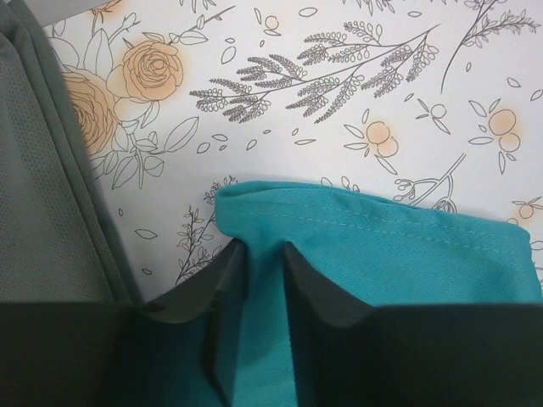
Camera distance of pixel column 226, row 136?

About 14.8 cm.

Pixel column 71, row 41 and pixel column 515, row 389: which of them is farther from the lens?

That's pixel column 71, row 41.

Tell me the distance from the viewpoint to pixel column 364, row 389.

I'd say 4.3 cm.

which one closer to camera, pixel column 39, row 339 or pixel column 388, row 114?

pixel column 39, row 339

